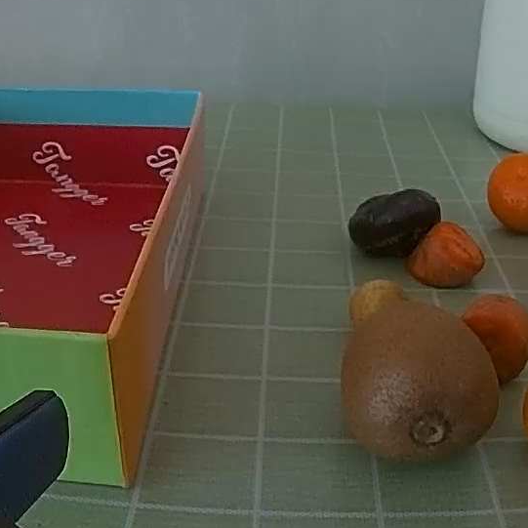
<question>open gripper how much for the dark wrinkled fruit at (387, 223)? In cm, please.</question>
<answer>approx. 4.1 centimetres</answer>
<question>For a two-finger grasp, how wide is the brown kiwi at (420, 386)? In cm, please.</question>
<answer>approx. 5.0 centimetres</answer>
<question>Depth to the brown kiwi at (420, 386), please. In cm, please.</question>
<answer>approx. 21.1 centimetres</answer>
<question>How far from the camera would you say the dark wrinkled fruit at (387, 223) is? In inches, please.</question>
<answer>approx. 13.5 inches</answer>
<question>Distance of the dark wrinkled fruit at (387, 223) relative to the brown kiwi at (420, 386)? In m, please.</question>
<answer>approx. 0.140 metres</answer>
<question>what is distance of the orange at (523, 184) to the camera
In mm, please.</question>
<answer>approx. 375 millimetres</answer>
